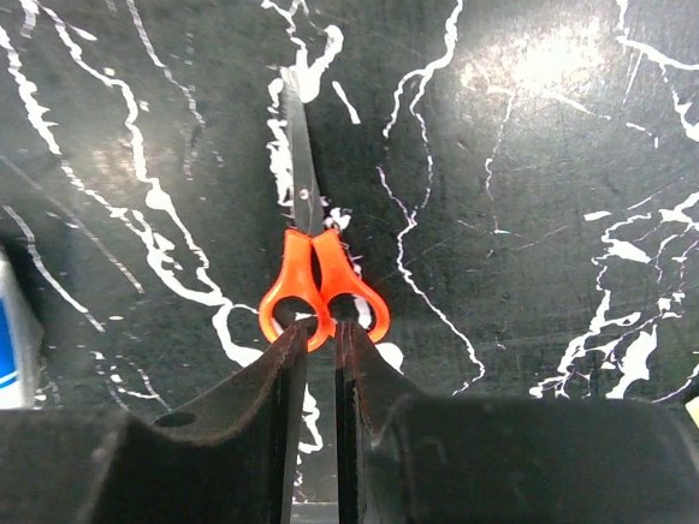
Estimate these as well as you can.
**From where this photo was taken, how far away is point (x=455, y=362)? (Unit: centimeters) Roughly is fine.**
The camera is 17 cm from point (x=455, y=362).

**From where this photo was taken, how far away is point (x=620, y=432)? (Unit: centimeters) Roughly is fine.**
The camera is 3 cm from point (x=620, y=432).

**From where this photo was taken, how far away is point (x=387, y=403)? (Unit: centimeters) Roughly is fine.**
The camera is 8 cm from point (x=387, y=403).

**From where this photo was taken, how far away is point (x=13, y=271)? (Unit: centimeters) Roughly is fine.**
The camera is 16 cm from point (x=13, y=271).

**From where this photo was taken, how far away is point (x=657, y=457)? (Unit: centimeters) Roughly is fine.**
The camera is 3 cm from point (x=657, y=457).

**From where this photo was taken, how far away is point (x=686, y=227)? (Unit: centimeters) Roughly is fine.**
The camera is 13 cm from point (x=686, y=227).

